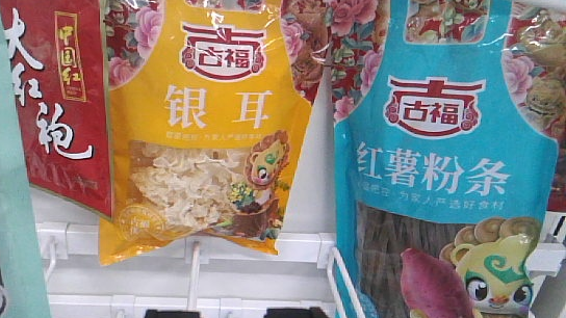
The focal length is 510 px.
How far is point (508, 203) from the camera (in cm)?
40.3
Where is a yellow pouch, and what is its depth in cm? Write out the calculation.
Pixel: (210, 118)
Edges: (112, 113), (305, 128)
Span in the image = sqrt((305 - 112)**2 + (128 - 113)**2) = 194 px
Actual span ~ 16.8 cm
Distance = focal length * actual span / span in the image = 510 * 16.8 / 194 = 44.2 cm
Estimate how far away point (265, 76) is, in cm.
40.9
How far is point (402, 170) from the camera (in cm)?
43.4
